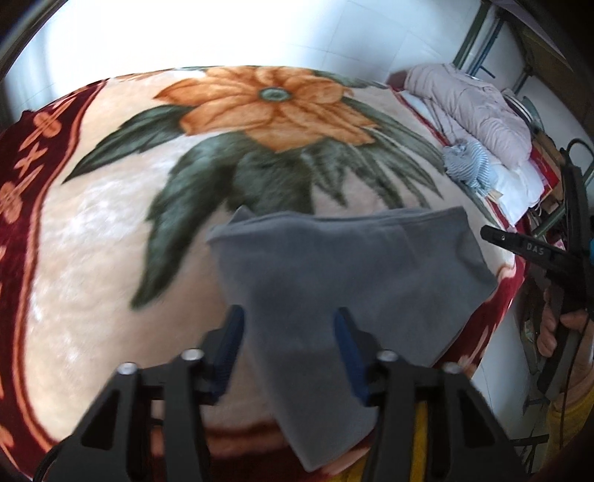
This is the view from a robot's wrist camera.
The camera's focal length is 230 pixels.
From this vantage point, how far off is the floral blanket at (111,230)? 17.6 centimetres
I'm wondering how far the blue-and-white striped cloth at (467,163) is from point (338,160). 34.2 centimetres
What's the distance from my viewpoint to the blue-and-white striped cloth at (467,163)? 36.0 centimetres
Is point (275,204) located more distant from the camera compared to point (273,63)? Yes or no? no
